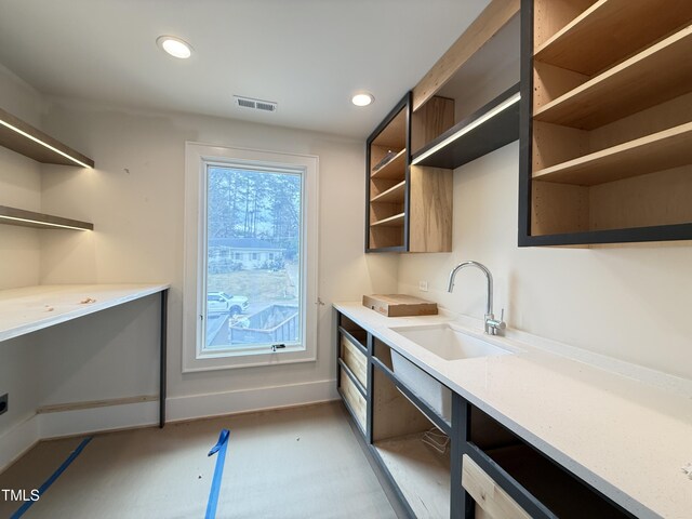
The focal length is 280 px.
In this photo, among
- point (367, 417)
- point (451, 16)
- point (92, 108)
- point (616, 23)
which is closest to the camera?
point (616, 23)

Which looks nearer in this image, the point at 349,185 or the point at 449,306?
the point at 449,306

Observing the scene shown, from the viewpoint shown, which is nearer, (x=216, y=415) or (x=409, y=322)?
(x=409, y=322)

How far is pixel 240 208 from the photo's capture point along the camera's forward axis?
2348 mm

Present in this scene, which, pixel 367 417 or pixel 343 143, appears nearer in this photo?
pixel 367 417

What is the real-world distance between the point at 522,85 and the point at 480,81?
77 cm

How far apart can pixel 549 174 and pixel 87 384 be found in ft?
9.94

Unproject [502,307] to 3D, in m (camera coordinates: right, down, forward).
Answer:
(0.85, 0.26, 1.50)

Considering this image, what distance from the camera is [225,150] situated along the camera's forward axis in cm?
224

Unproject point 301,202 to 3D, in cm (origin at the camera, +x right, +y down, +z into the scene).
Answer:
(-40, -51, 247)

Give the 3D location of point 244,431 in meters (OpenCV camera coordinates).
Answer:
(-0.75, 1.28, 2.04)

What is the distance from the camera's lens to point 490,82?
5.24 ft

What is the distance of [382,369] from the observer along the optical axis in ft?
4.98

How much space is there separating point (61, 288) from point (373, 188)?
94.2 inches

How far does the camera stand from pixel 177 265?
7.13ft

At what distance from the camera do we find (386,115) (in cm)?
212

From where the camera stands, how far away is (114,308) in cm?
203

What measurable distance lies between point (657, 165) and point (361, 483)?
1.96 m

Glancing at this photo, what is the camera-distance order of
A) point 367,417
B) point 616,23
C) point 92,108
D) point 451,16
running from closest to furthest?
point 616,23, point 451,16, point 367,417, point 92,108

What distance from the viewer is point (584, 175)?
0.98 m

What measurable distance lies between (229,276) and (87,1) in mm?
1710

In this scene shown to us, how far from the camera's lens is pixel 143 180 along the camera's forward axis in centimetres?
211

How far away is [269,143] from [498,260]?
1.97 meters
